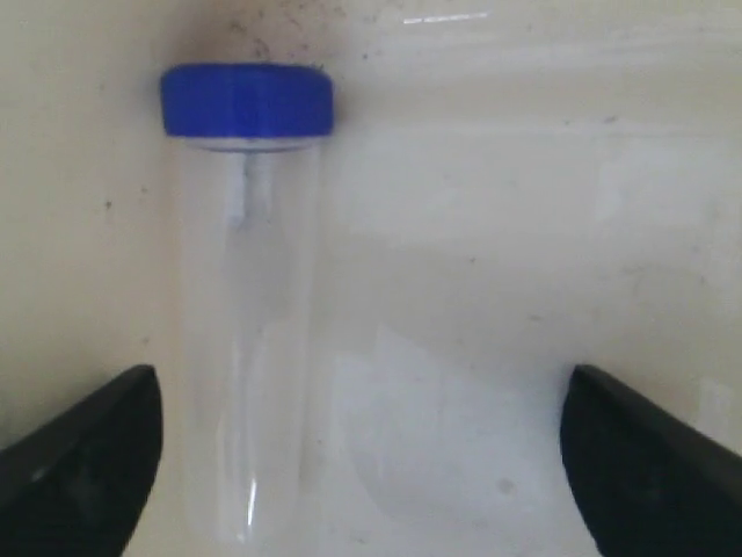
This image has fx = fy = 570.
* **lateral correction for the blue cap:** Left
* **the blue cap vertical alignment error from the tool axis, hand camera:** 2.5 in up
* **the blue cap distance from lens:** 3.7 in
